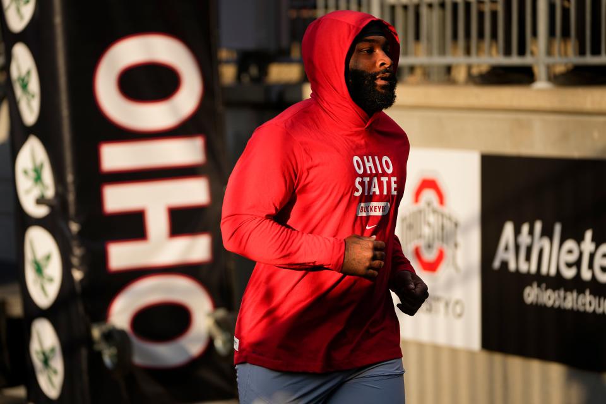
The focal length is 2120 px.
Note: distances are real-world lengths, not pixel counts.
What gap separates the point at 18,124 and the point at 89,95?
81cm

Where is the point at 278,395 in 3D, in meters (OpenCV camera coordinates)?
(-0.08, 0.64, 6.96)

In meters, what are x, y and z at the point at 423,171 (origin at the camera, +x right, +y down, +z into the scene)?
(0.74, -0.19, 13.00)

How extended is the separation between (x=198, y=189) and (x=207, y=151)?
258mm

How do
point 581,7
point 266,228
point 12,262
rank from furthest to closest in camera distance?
point 12,262 → point 581,7 → point 266,228

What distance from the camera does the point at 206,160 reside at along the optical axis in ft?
43.6

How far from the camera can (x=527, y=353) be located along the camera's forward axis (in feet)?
39.8

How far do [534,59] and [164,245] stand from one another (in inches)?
101

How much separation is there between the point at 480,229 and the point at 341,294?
5.45m

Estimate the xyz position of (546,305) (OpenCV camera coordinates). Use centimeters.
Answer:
(135, 57, 1170)

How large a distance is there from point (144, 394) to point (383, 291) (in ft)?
20.3

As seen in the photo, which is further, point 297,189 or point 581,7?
point 581,7

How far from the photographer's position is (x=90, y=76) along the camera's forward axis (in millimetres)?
12562

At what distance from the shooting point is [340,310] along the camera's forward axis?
7.01 m

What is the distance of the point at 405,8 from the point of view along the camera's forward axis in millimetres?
14430

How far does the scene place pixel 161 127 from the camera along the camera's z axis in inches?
510

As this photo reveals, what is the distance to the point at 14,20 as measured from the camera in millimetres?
12875

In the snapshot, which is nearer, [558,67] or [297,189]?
[297,189]

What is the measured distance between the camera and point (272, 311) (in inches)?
274

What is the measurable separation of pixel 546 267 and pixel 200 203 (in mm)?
2625

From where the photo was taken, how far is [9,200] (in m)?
17.8

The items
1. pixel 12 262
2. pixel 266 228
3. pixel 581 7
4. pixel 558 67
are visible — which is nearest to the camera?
pixel 266 228

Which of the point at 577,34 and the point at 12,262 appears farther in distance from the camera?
the point at 12,262
